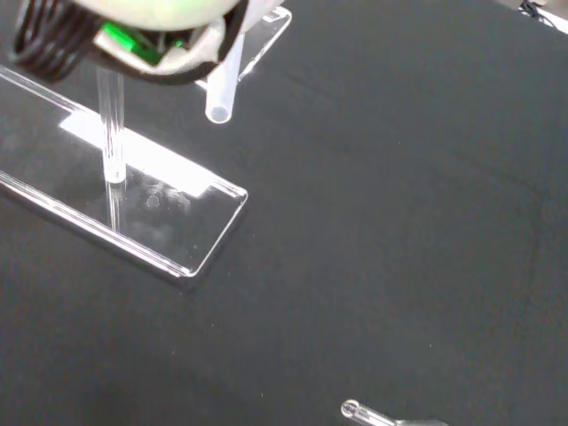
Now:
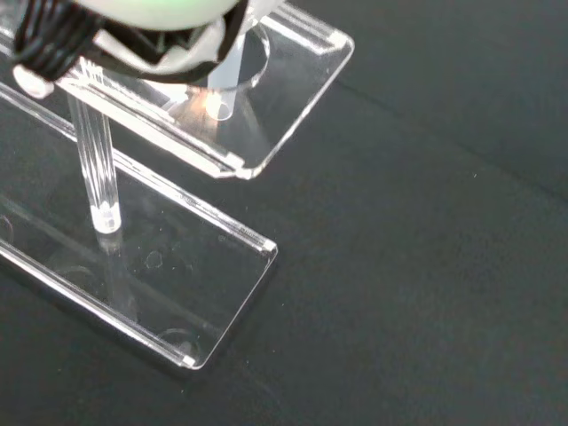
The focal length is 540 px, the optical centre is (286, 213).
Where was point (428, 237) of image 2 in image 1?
[363, 187]
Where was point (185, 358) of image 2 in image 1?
[182, 268]
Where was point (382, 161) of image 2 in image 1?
[326, 133]
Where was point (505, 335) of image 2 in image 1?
[422, 253]
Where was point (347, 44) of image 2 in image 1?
[287, 15]
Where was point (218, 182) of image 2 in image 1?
[199, 148]
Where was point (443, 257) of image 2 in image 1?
[375, 201]
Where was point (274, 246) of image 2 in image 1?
[245, 192]
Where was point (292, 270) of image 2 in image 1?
[259, 210]
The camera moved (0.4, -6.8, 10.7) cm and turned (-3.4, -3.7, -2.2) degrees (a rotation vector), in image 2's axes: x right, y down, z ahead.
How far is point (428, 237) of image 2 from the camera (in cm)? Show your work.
In image 1: (363, 187)
Lens distortion: small
Corrected for the turn = (363, 187) rotated by (3.4, 3.7, 2.2) degrees = (401, 158)
Parallax in y = 158 - 237 = -79 px
Pixels from centre = 158 - 213 = -55 px
Depth = (focal length · move down - pixels from centre · move ahead) / parallax = (540 · (-6.8) - (-55) · 10.7) / (-79) = (-3672 - (-588.5)) / (-79) = -3083.5 / (-79) = 39.0 cm
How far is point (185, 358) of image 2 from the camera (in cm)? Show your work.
In image 1: (182, 268)
Lens distortion: small
Corrected for the turn = (182, 268) rotated by (3.4, 3.7, 2.2) degrees = (217, 232)
Parallax in y = 232 - 358 = -126 px
Pixels from centre = 232 - 213 = 19 px
Depth = (focal length · move down - pixels from centre · move ahead) / parallax = (540 · (-6.8) - 19 · 10.7) / (-126) = (-3672 - 203.3) / (-126) = -3875.3 / (-126) = 30.8 cm
